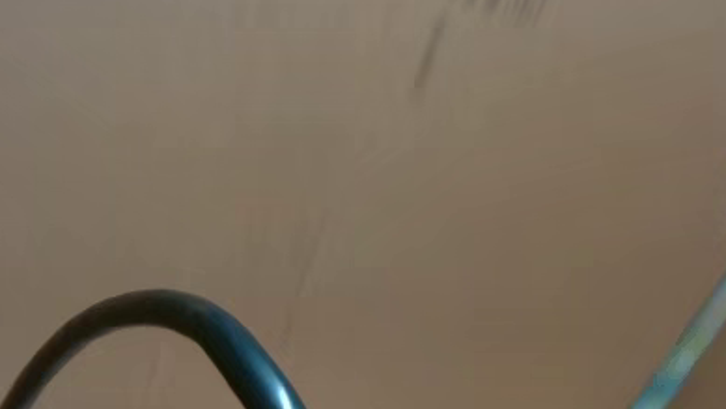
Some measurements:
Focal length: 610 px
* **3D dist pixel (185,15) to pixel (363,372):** 49.6 centimeters.
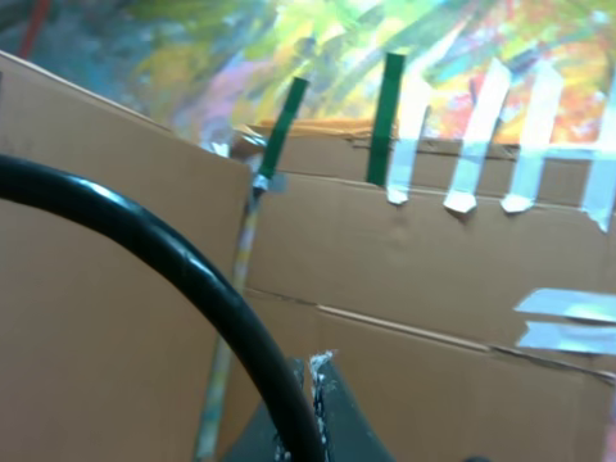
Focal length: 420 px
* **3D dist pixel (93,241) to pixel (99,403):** 29.2 centimeters.
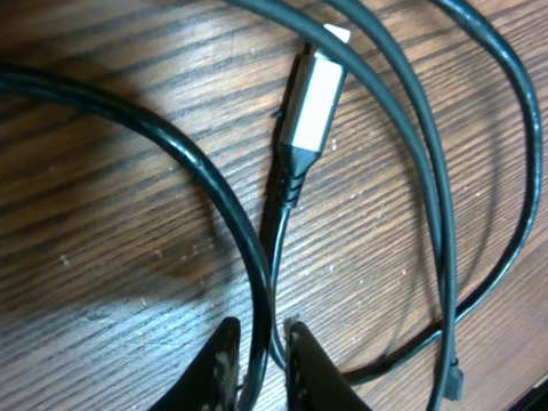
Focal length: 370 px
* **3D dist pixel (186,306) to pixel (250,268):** 2.3 centimeters.
